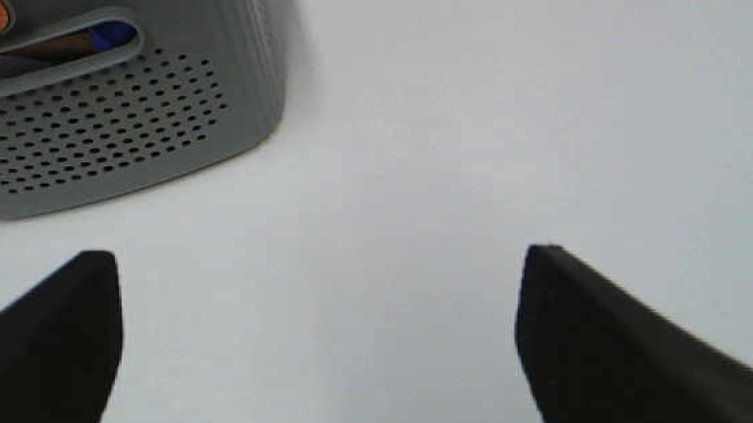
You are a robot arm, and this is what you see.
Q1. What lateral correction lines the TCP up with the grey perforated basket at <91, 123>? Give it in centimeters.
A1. left by 12.7 cm

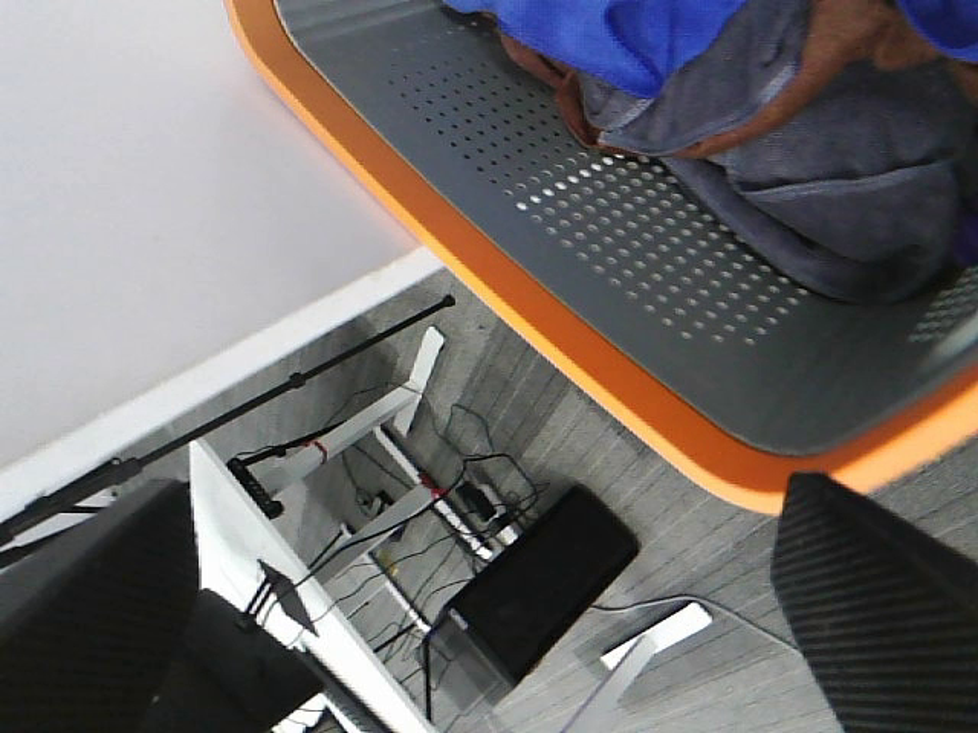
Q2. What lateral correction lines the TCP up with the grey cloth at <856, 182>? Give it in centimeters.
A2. right by 16.1 cm

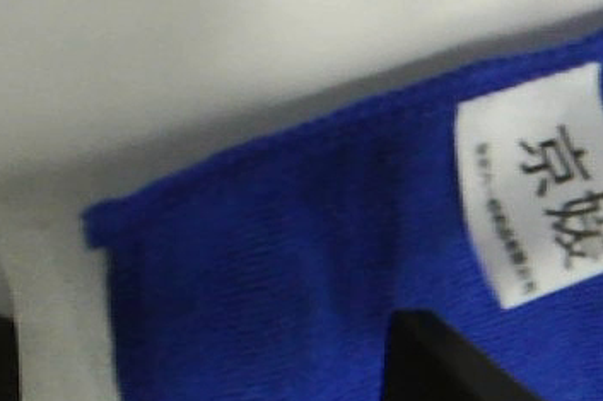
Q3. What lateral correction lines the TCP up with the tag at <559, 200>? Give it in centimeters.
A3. right by 5.6 cm

